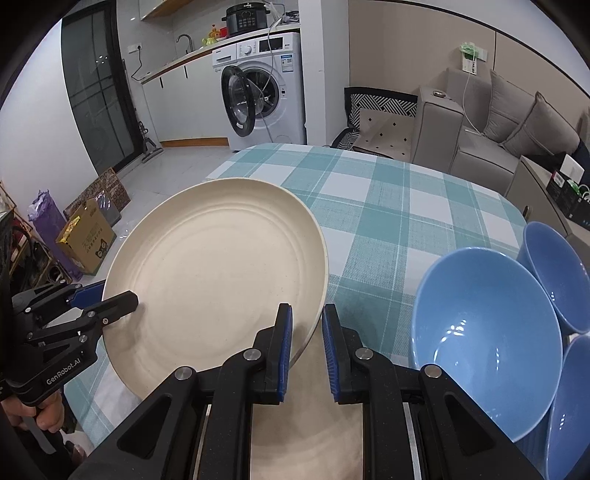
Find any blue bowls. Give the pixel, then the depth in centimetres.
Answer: (487, 332), 17.0 centimeters
